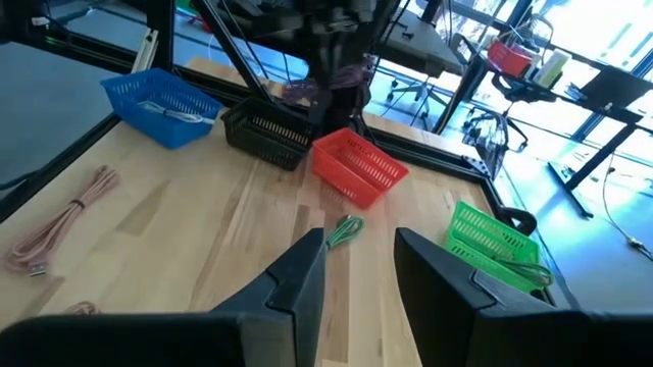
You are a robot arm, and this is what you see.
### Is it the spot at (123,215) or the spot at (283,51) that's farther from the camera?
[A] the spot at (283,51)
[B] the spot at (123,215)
A

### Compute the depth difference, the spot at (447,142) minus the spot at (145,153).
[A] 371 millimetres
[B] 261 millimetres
A

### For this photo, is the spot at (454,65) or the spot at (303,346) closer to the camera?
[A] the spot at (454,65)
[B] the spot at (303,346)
B

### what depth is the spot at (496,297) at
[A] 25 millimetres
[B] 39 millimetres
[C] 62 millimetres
C

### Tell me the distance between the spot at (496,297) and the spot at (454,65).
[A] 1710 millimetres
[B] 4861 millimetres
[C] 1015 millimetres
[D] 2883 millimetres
C

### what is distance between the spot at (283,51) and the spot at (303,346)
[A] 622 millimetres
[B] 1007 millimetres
B

